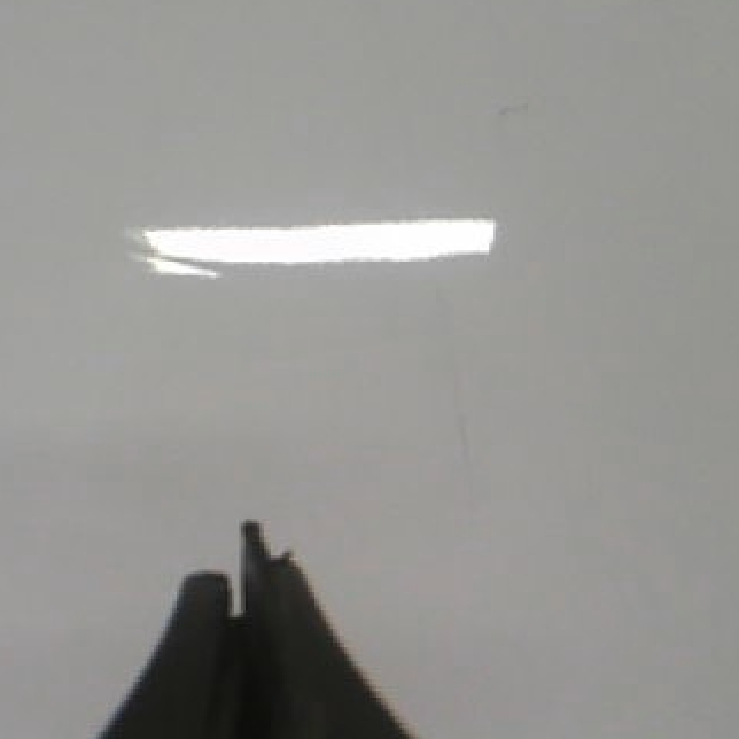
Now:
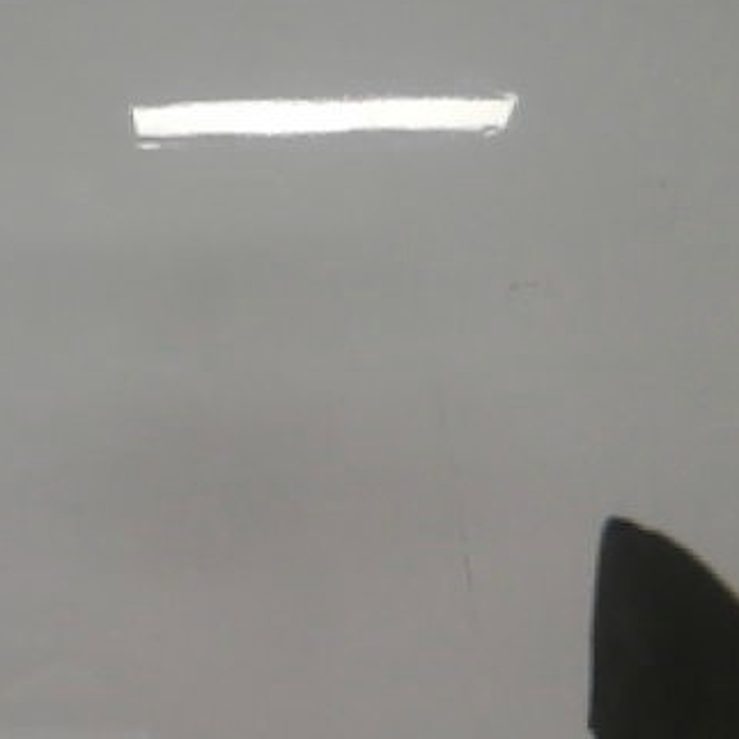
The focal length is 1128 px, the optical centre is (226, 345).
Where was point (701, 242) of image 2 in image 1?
[697, 59]
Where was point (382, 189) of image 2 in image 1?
[357, 10]
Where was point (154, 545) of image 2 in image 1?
[115, 403]
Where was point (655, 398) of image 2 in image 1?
[657, 229]
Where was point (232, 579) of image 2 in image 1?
[202, 441]
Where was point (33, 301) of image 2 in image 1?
out of view
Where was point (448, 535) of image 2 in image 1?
[438, 386]
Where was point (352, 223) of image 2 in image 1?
[326, 47]
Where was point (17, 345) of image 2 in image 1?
out of view
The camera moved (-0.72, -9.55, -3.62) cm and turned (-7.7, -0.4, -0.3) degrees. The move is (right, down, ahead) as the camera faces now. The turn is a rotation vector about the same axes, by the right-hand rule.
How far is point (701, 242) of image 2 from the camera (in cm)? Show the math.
In image 1: (697, 59)
Lens distortion: small
Without the rotation = (697, 59) rotated by (7.7, 0.4, 0.3) degrees = (730, -108)
Shift in y = -108 − 242 = -350 px
Pixels from centre = -108 − 345 = -453 px
Depth = (focal length × move down − pixels from centre × move ahead) ÷ shift = (1128 × (-9.55) − (-453) × (-3.62)) ÷ (-350) = (-10772.4 − 1639.86) ÷ (-350) = -12412.26 ÷ (-350) = 35.5 cm
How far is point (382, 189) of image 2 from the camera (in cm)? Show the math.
In image 1: (357, 10)
Lens distortion: small
Without the rotation = (357, 10) rotated by (7.7, 0.4, 0.3) degrees = (374, -163)
Shift in y = -163 − 189 = -352 px
Pixels from centre = -163 − 345 = -508 px
Depth = (focal length × move down − pixels from centre × move ahead) ÷ shift = (1128 × (-9.55) − (-508) × (-3.62)) ÷ (-352) = (-10772.4 − 1838.96) ÷ (-352) = -12611.36 ÷ (-352) = 35.8 cm
